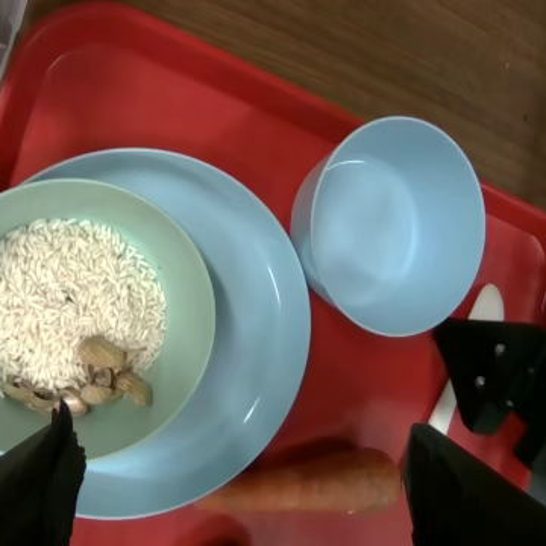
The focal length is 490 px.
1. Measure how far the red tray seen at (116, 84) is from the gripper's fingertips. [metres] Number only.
0.213
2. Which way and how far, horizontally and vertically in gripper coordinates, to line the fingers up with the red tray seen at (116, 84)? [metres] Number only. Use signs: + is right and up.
(-0.065, 0.049)
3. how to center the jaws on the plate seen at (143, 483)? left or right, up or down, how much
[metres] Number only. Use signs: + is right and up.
(-0.053, -0.142)
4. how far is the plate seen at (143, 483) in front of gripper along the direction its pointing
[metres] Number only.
0.115
